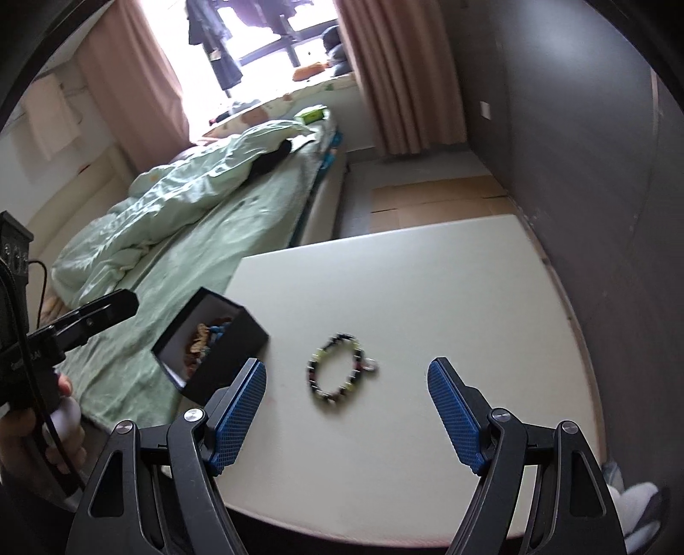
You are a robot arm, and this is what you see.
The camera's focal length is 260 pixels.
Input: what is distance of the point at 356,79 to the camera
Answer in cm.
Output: around 120.9 cm
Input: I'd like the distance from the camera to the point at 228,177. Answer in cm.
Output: around 68.7 cm
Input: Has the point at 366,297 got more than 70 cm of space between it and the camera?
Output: no
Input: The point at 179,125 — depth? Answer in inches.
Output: around 51.1 in
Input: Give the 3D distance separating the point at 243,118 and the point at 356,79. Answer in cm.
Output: around 81.4 cm
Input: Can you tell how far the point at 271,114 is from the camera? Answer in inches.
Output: around 55.8 in
